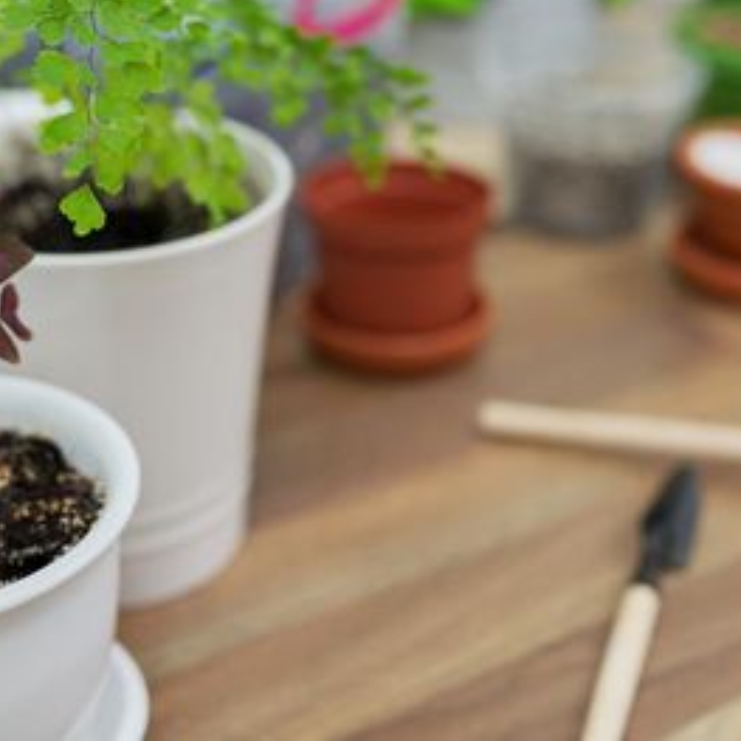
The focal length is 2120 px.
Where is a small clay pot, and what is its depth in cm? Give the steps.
Position in the image: (398, 263)
Edge pixels: (390, 167), (409, 370)
Apparent size = √((409 - 390)² + (370 - 167)²) = 204 px
True size ≈ 8.4 cm
Distance from the camera = focal length · true size / apparent size = 2120 · 8.4 / 204 = 87.3 cm
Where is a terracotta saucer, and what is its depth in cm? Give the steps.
Position in the image: (398, 342)
Edge pixels: (311, 339), (486, 339)
Apparent size = 486 - 311 = 175 px
True size ≈ 7.2 cm
Distance from the camera = focal length · true size / apparent size = 2120 · 7.2 / 175 = 87.2 cm
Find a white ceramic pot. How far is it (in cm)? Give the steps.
Position in the image: (150, 353)
Edge pixels: (26, 94), (229, 556)
Apparent size = √((229 - 26)² + (556 - 94)²) = 505 px
True size ≈ 17.4 cm
Distance from the camera = focal length · true size / apparent size = 2120 · 17.4 / 505 = 73.0 cm
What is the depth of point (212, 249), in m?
0.713
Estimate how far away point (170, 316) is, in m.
0.720
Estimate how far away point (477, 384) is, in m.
0.873
